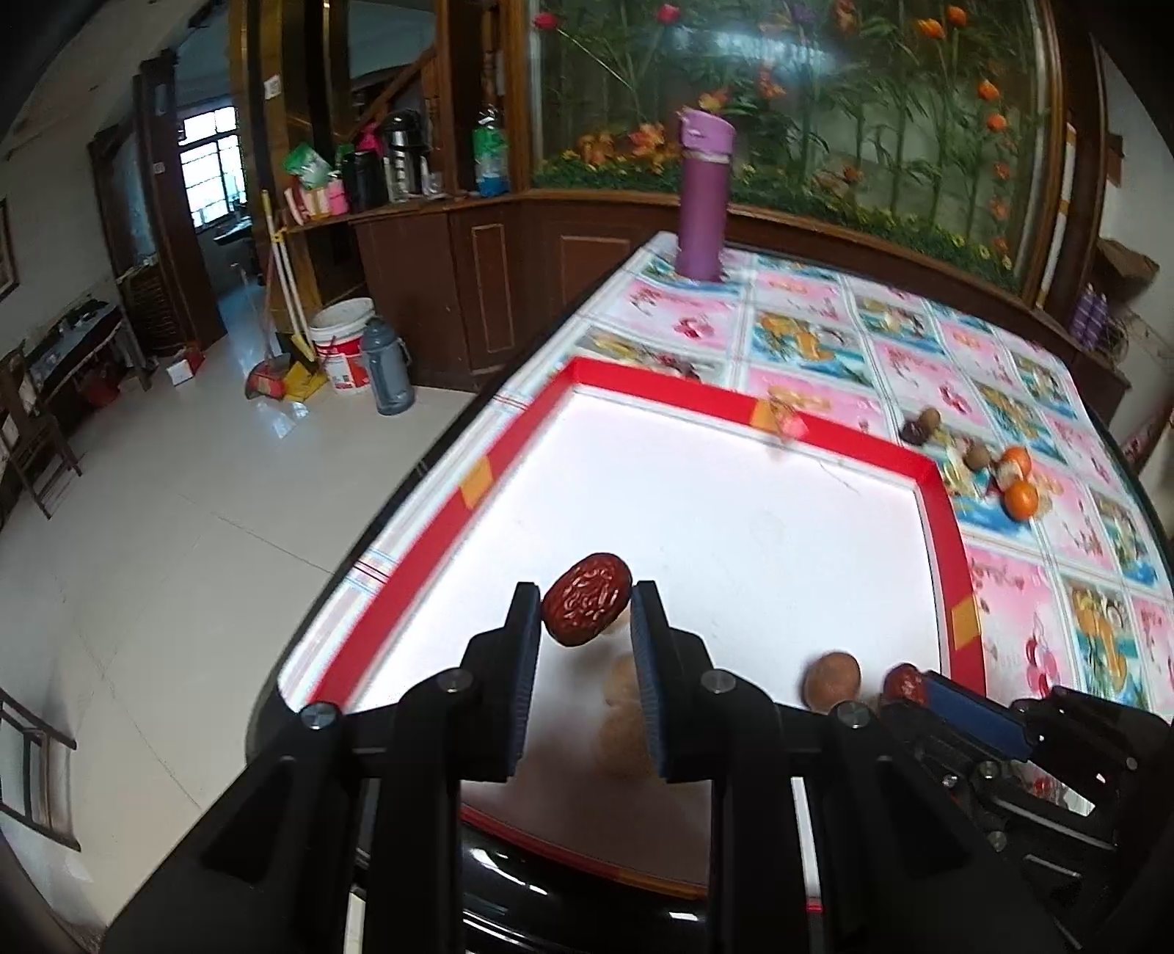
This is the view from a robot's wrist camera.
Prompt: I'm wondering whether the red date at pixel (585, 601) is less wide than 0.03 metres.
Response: yep

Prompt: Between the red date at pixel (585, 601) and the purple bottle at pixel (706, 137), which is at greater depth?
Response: the purple bottle

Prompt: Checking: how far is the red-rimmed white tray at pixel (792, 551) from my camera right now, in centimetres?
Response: 21.3 centimetres

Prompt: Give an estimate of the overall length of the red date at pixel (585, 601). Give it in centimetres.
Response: 2.7 centimetres

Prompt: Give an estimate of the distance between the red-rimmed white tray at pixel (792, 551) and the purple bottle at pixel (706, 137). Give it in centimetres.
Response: 46.5 centimetres

